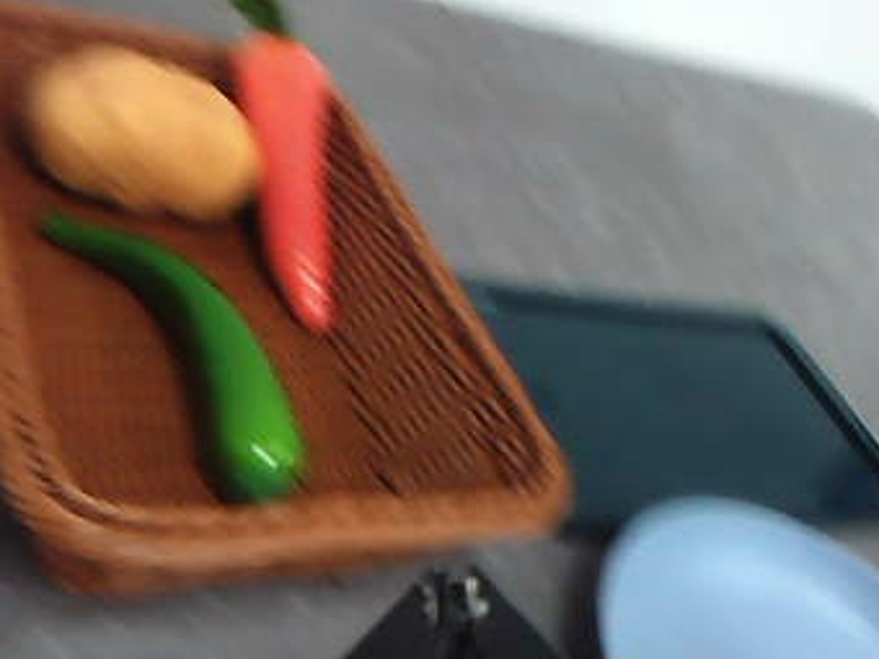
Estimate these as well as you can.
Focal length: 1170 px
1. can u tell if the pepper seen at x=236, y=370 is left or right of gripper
left
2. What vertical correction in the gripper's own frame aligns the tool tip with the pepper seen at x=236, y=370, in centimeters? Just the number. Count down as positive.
7.2
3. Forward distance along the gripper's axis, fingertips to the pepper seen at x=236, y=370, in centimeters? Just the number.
27.0
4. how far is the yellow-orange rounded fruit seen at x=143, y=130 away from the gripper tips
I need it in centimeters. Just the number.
37.7
